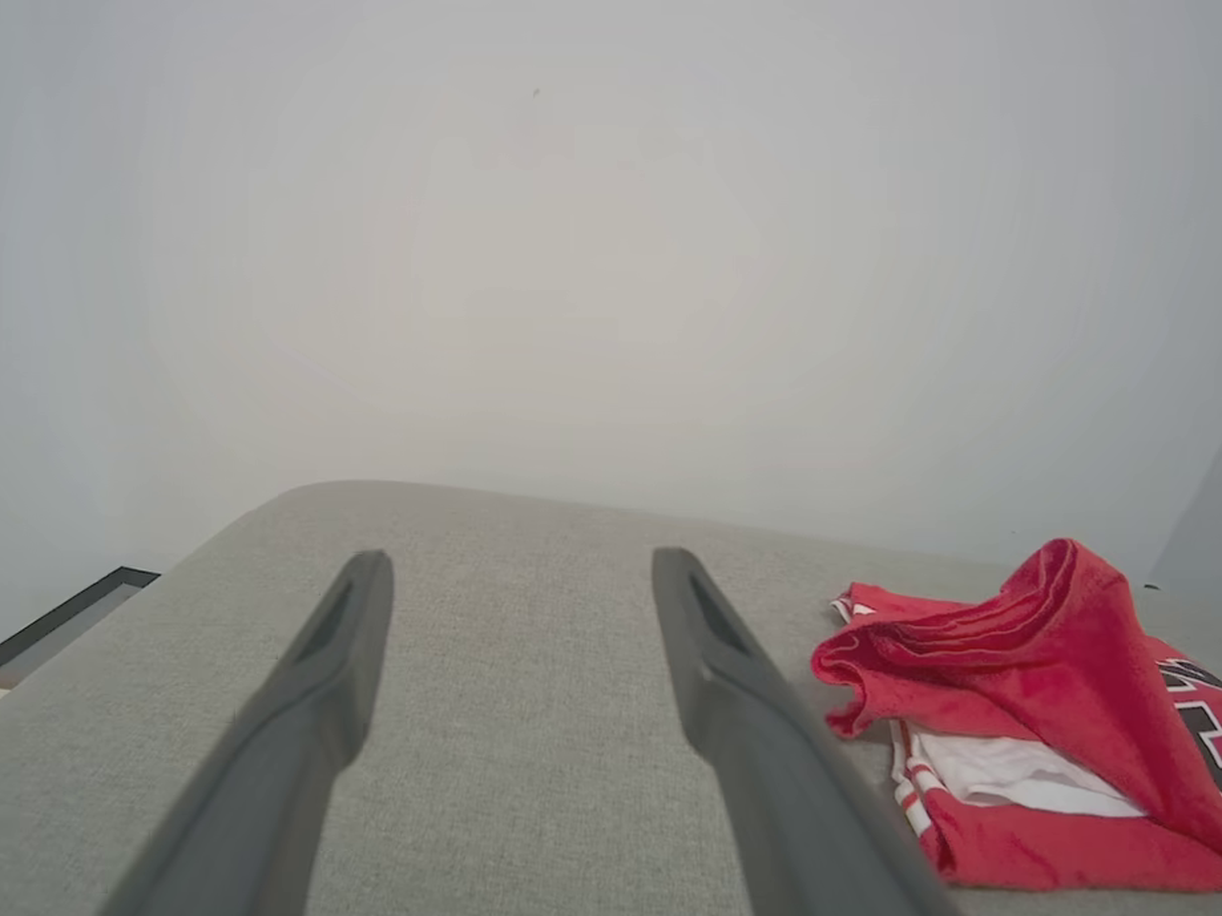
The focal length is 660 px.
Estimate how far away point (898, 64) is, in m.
0.59
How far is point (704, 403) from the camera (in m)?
0.76
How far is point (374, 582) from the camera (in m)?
0.10
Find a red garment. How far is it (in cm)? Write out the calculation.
Location: (1032, 666)
Edges: (1095, 886), (1103, 562)
Apparent span = √((1103 − 1095)² + (886 − 562)²) = 324 px
True span ≈ 13.1 cm
Distance = focal length × true span ÷ apparent span = 660 × 13.1 ÷ 324 = 26.7 cm
